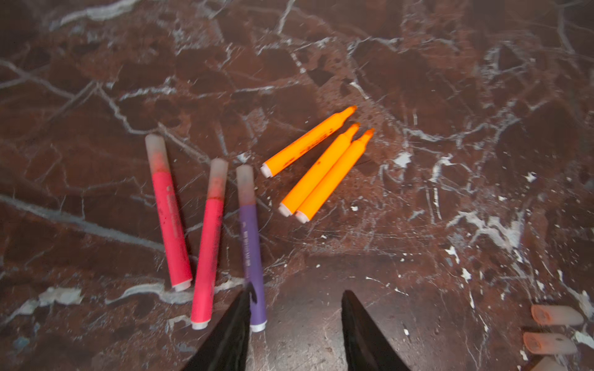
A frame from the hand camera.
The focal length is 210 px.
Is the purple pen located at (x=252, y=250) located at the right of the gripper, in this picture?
no

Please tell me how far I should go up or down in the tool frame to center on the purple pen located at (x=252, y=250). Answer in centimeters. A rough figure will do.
Go 4cm down.

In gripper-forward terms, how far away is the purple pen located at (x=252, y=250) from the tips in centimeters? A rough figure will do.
8cm in the pointing direction.

